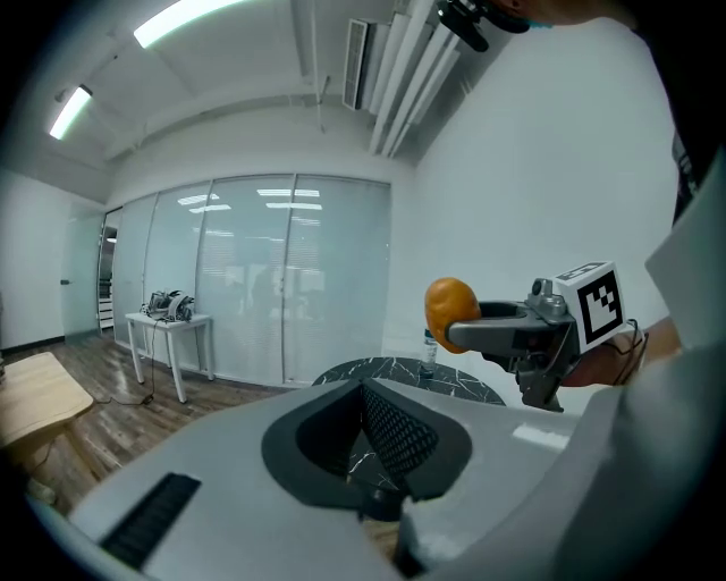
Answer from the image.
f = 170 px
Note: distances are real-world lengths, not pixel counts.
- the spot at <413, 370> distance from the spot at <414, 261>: 122 centimeters.
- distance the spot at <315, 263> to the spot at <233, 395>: 164 centimeters.
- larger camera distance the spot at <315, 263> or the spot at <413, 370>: The spot at <315, 263>.
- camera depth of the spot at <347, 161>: 169 centimeters.
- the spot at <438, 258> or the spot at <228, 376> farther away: The spot at <228, 376>.
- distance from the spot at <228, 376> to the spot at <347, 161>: 287 centimeters.
